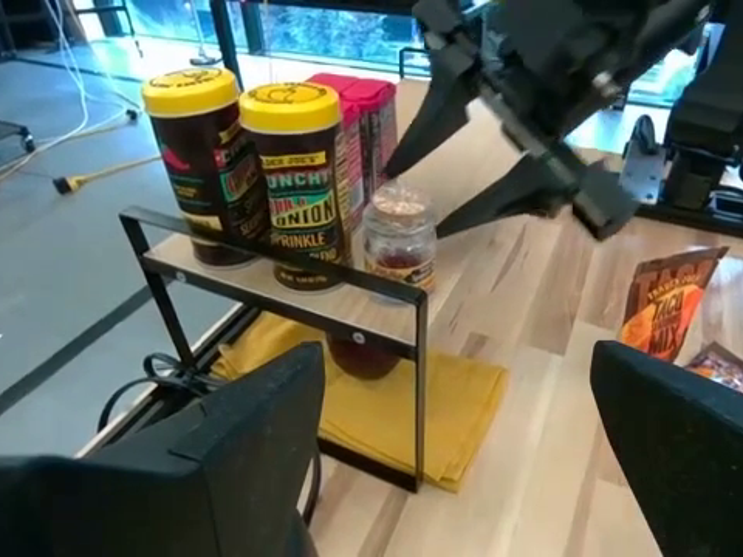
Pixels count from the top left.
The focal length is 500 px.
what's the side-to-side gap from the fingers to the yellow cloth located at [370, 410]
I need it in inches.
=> left 1.5
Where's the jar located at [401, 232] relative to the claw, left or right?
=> left
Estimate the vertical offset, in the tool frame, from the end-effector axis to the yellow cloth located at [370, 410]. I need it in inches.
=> down 6.9
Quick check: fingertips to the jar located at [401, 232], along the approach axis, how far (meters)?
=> 0.154
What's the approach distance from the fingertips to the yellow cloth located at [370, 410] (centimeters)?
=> 24.4
